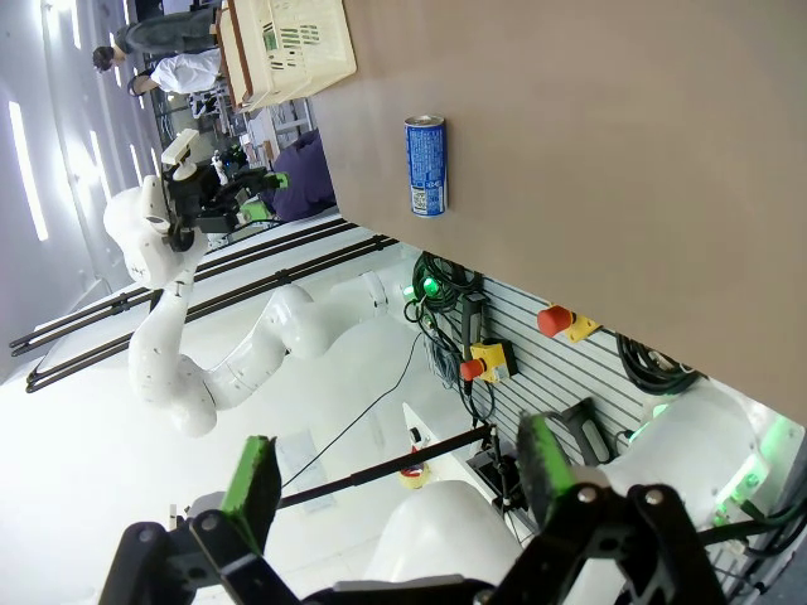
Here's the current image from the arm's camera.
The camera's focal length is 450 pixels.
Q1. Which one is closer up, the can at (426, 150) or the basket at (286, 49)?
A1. The can.

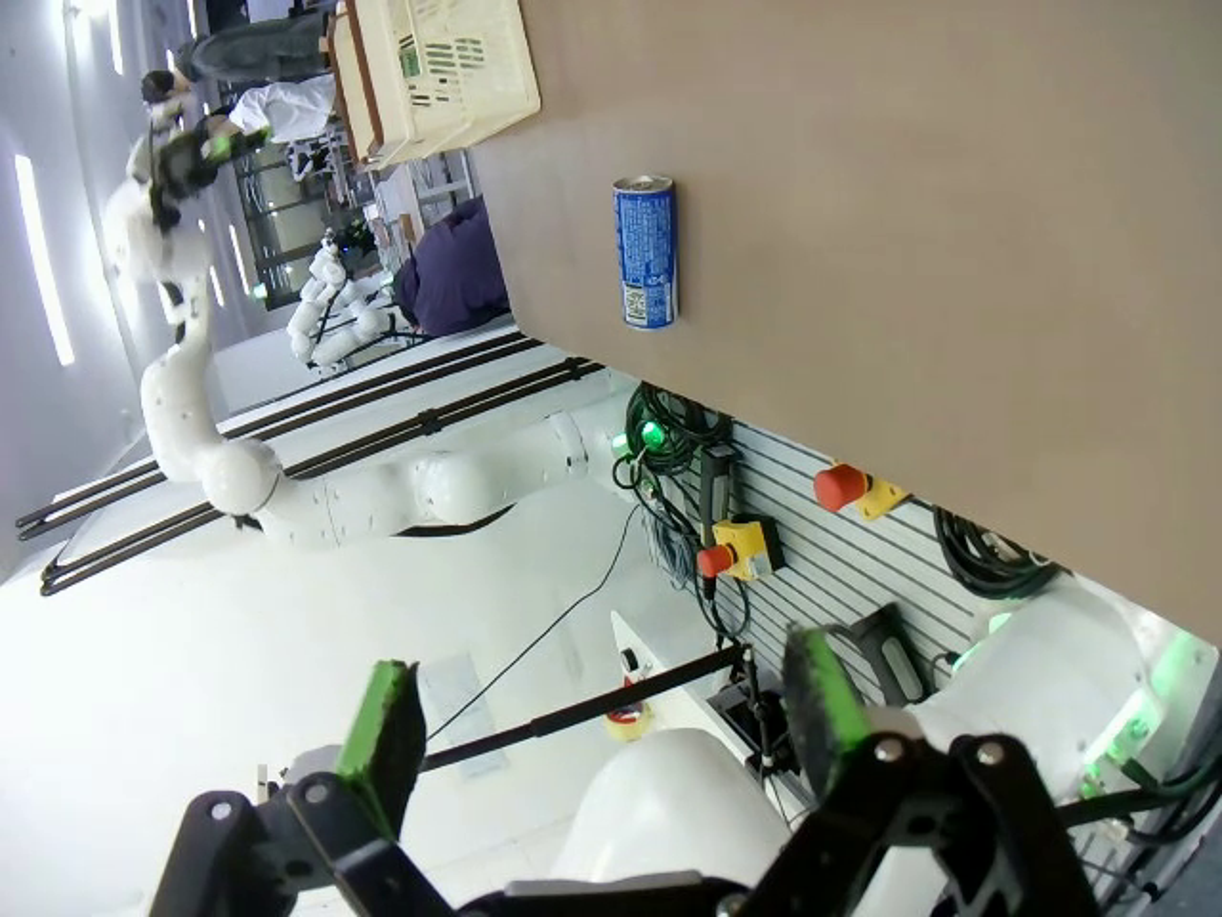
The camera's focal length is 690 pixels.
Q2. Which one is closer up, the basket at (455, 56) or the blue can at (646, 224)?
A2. The blue can.

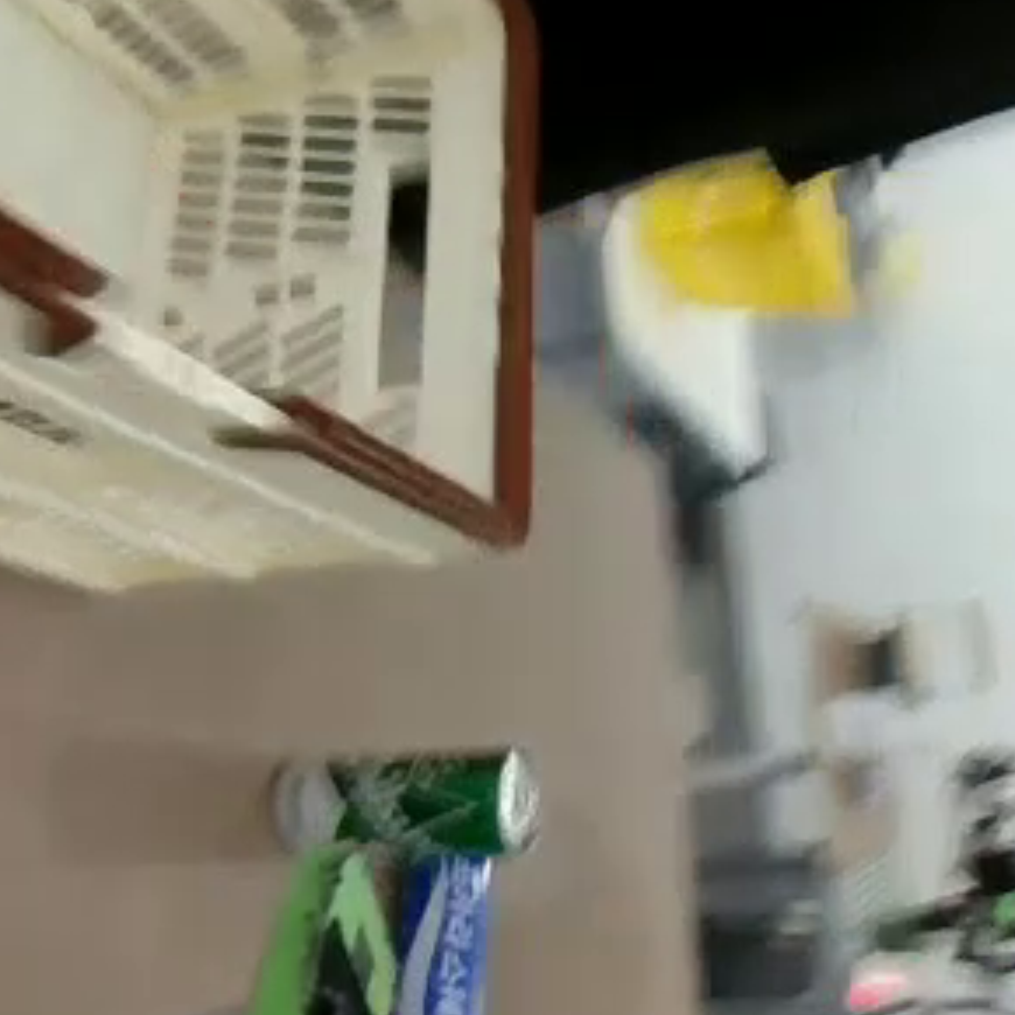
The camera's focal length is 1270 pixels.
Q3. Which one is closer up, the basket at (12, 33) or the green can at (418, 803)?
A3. The basket.

